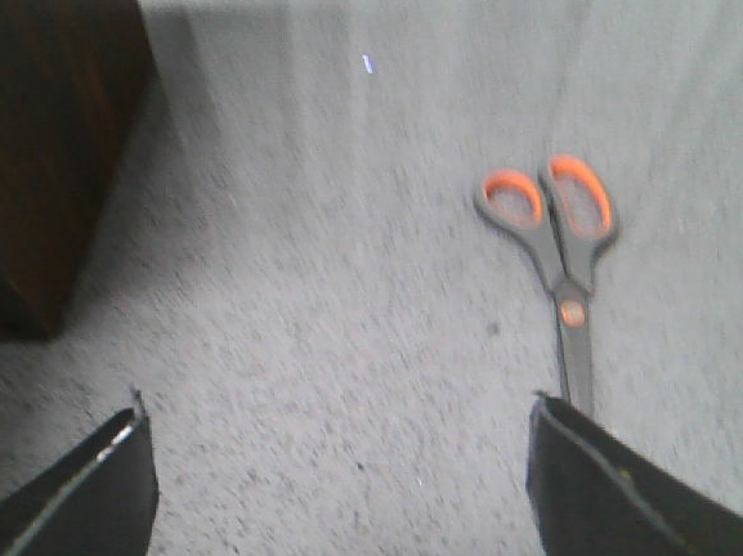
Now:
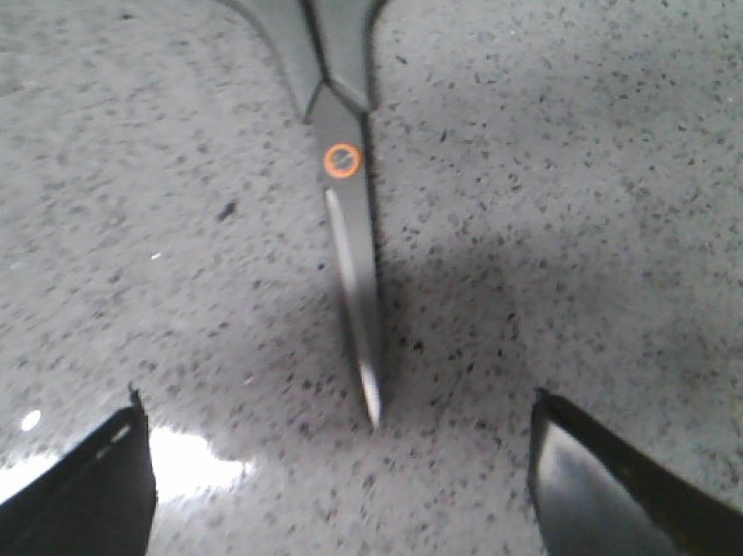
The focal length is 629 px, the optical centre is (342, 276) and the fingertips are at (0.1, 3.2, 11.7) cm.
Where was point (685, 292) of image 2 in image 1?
out of view
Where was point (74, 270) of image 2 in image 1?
[395, 335]
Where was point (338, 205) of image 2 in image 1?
[567, 337]
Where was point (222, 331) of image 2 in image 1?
[479, 390]
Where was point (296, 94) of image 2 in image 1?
[547, 276]
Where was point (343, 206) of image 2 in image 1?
[570, 339]
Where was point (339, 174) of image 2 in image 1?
[570, 321]
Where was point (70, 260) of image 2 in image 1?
[394, 330]
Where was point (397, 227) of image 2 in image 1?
[602, 358]
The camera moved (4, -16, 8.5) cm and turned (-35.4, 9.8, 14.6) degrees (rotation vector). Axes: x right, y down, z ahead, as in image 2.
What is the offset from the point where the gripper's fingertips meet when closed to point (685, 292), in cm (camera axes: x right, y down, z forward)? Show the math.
Same point in image 1: out of view, so can't triangulate
Depth ≈ 20.3 cm
Right of the camera = (x − centre x) × depth / focal length = (685 − 342) × 20.3 / 629 = 11.1 cm
Down from the camera = (y − centre y) × depth / focal length = (292 − 276) × 20.3 / 629 = 0.5 cm
From the fingertips = (right, down, depth) − fingertips = (11.1, 0.5, 20.3) − (0.1, 3.2, 11.7) = (11.0, -2.7, 8.6) cm
Between the fingers? no
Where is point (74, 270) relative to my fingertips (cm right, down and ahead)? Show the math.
Same point in image 1: (395, 335)
Lens distortion: small
Corrected for the turn = (395, 335) rotated by (35.4, -9.8, -14.6) degrees = (243, -87)
Disparity in y = -87 − 270 = -357 px
Pixels from centre = -87 − 276 = -363 px
Depth = (focal length × move down − pixels from centre × move ahead) / disparity = (629 × (-16) − (-363) × 8.5) / (-357) = (-10064 − (-3085.5)) / (-357) = -6978.5 / (-357) = 19.5 cm
Right of the camera = (x − centre x) × depth / focal length = (74 − 342) × 19.5 / 629 = -8.3 cm
Down from the camera = (y − centre y) × depth / focal length = (270 − 276) × 19.5 / 629 = -0.2 cm
From the fingertips = (right, down, depth) − fingertips = (-8.3, -0.2, 19.5) − (0.1, 3.2, 11.7) = (-8.4, -3.4, 7.8) cm
Between the fingers? no
